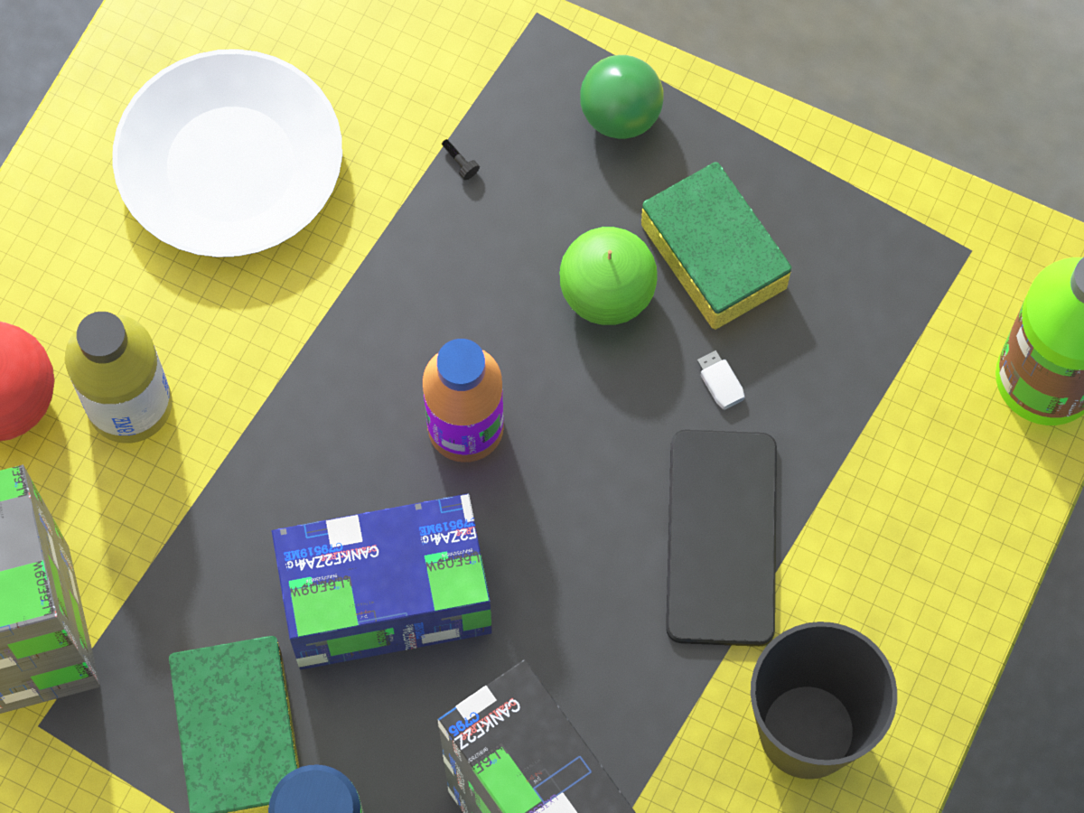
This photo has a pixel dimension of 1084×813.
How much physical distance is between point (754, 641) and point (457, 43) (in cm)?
47.4

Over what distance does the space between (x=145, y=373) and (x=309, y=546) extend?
0.15 metres

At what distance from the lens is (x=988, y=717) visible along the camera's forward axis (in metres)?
2.48

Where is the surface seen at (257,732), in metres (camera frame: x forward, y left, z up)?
(1.622, 0.176, -0.201)

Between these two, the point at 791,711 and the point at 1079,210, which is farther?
the point at 1079,210

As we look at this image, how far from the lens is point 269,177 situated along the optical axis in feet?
5.87

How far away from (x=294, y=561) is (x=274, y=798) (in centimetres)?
17.0

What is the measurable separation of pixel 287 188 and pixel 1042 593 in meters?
1.04

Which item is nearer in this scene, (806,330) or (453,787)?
(453,787)

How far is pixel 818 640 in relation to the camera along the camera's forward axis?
159.9cm

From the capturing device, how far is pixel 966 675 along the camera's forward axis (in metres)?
1.67

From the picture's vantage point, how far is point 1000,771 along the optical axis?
8.063 ft

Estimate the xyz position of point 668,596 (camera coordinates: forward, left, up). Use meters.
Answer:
(1.681, -0.081, -0.122)

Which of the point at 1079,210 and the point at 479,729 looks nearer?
the point at 479,729

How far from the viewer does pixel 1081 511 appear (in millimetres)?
2547

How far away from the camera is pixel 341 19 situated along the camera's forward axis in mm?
1835

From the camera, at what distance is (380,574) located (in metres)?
1.62

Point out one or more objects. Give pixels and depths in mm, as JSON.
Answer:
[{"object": "bolt", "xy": [465, 165], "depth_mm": 1780}, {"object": "plate", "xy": [227, 153], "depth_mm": 1794}]
